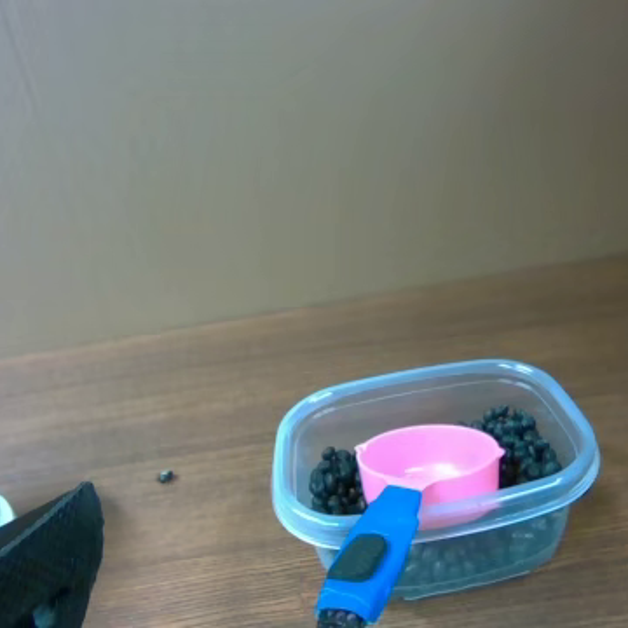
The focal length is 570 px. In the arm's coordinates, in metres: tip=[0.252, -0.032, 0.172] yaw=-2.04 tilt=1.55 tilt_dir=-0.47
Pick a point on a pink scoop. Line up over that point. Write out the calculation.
Pink scoop: pixel (431, 459)
Where the gripper would land: below the picture
Error right in the picture ≈ 0.012 m
Error up in the picture ≈ 0.179 m
Picture right, in the arm's axes = (cos(yaw), sin(yaw)) = (cos(-2.04), sin(-2.04)) = (-0.452, -0.892)
Picture up, in the arm's axes = (-sin(yaw), cos(yaw)) = (0.892, -0.452)
Move = error right · picture right + error up · picture up = 0.012 · (-0.452, -0.892) + 0.179 · (0.892, -0.452) = (0.154, -0.092) m
Target = tip + move = (0.252, -0.032) + (0.154, -0.092) = (0.406, -0.124) m
Distance to move = √(0.154² + (-0.092)²) = 0.179 m
Already lined up (within 0.02 m)? 0.179 ≥ 0.02, so no
